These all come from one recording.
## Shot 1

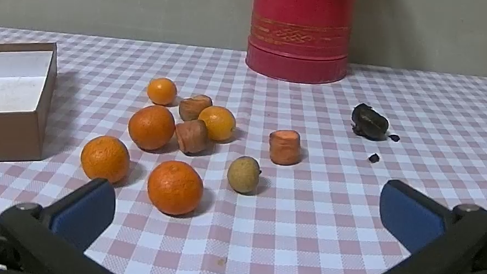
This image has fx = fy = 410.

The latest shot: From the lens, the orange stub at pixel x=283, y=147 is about 354 millimetres away.
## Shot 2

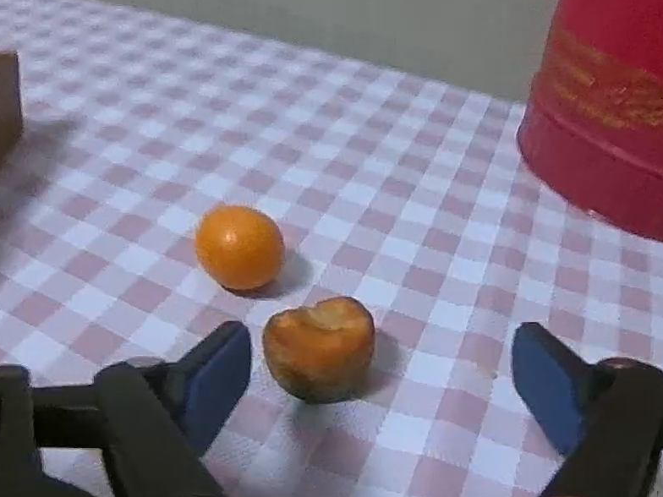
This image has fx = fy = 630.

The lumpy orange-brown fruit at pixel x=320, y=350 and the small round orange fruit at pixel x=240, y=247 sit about 54 millimetres from each other.
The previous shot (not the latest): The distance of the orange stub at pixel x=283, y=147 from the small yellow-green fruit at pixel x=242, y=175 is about 62 millimetres.
